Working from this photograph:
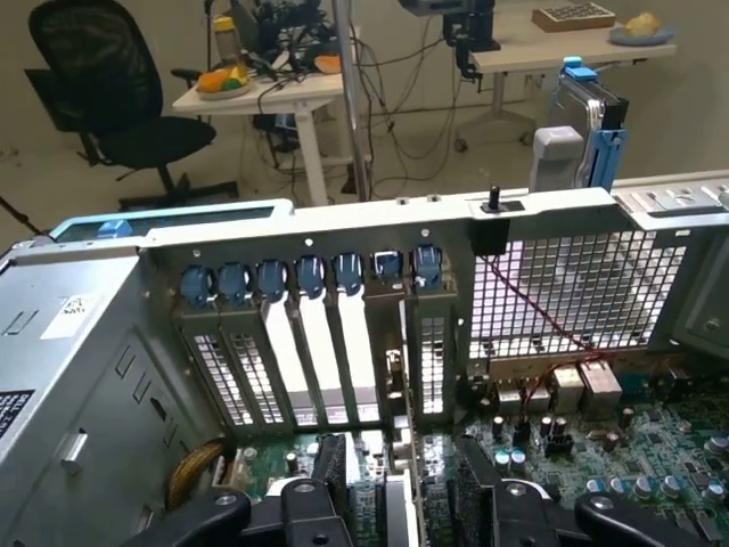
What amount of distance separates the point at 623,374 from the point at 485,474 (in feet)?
0.75

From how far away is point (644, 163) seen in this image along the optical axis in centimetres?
189.3

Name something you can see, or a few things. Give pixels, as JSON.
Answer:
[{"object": "gpu", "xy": [400, 478]}]

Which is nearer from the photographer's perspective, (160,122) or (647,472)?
(647,472)

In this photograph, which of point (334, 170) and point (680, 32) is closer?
point (680, 32)

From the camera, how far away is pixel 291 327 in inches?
9.39

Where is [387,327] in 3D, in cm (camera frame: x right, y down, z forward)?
(1.3, 2.6, 23.5)

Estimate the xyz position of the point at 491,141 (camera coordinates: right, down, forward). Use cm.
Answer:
(80.5, -86.3, 281.5)

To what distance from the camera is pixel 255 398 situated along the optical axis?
0.897 ft

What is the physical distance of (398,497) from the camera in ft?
0.59

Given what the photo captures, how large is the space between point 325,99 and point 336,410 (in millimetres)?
1366

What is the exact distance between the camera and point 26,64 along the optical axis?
2995mm

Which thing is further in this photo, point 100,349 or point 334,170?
point 334,170

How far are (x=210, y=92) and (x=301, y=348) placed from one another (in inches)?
59.28

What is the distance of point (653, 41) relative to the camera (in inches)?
56.24

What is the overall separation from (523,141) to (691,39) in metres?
1.23

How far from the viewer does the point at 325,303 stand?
0.759ft

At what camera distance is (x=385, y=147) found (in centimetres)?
288.8
